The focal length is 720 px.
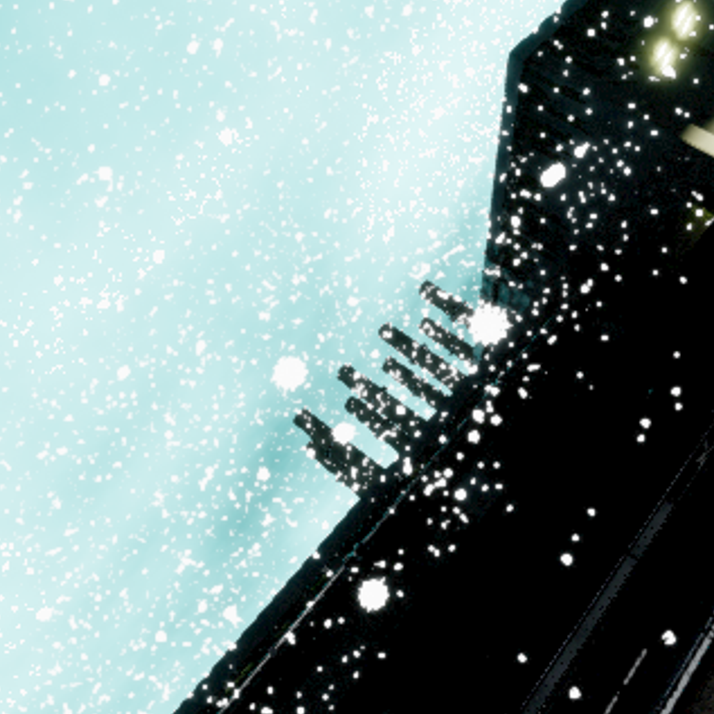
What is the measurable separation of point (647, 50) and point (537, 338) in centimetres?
1349

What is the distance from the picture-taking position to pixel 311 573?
29849 mm

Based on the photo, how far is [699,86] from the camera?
28.8 metres

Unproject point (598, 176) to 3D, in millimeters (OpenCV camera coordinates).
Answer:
(11217, -8301, 32154)

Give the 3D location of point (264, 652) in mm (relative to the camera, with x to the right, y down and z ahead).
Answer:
(-3519, 11822, 29562)

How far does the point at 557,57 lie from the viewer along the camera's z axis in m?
29.5

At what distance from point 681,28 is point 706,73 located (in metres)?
5.05

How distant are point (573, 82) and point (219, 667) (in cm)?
2722

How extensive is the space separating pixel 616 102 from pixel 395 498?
18872mm

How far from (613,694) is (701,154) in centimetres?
2032

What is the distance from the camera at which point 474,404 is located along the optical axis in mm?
33306

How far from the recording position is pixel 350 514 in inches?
1215

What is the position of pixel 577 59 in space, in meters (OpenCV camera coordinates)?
(9.61, -12.77, 30.02)

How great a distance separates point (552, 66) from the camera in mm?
29294

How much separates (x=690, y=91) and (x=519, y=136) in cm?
763

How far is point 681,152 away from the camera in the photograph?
27.3 meters

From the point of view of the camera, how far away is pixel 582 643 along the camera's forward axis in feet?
39.3

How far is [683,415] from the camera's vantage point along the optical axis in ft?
46.6
